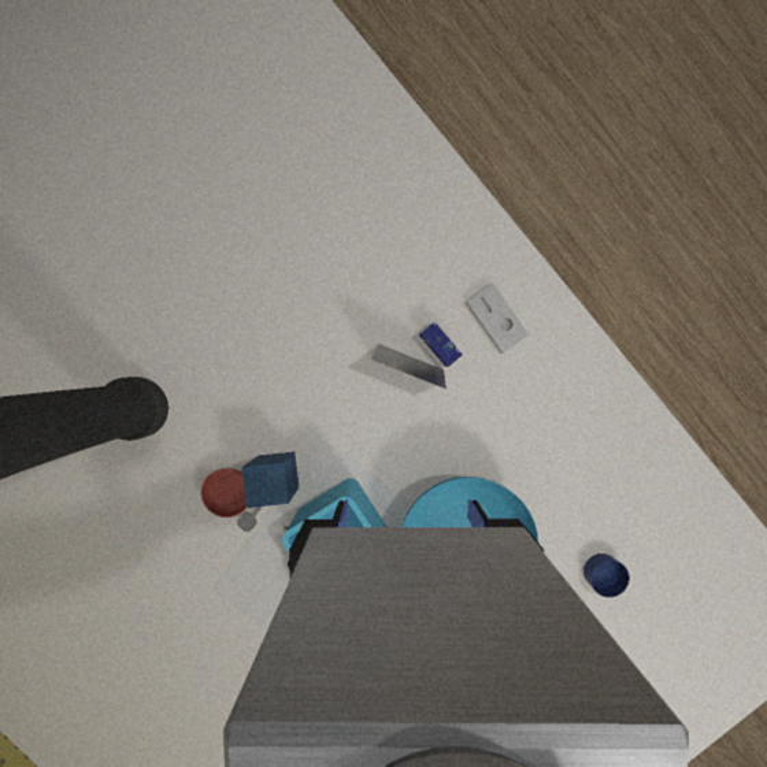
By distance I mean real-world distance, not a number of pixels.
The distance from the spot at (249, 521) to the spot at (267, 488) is 0.10 m.
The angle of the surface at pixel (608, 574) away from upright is 90 degrees.
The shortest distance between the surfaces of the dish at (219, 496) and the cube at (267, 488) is 0.01 m.
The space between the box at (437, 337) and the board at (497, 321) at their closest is 0.05 m.
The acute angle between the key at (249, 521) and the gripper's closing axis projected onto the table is 48 degrees.
